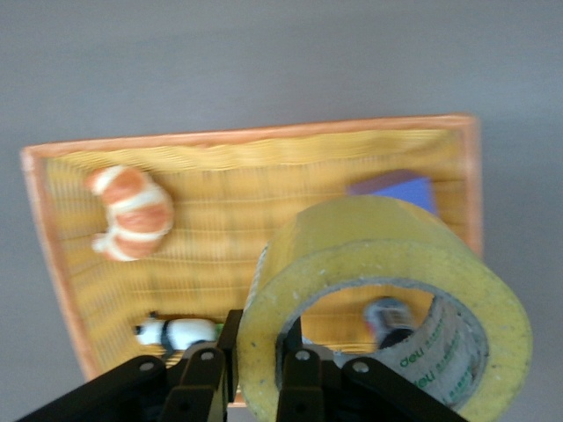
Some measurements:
Along the viewing direction, how far away is the tape @ column 378, row 308? In mm, please. Leave out the unit.
=> 367
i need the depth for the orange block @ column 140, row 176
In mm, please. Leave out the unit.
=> no orange block in view
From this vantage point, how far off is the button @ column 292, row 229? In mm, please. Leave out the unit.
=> can't see any button
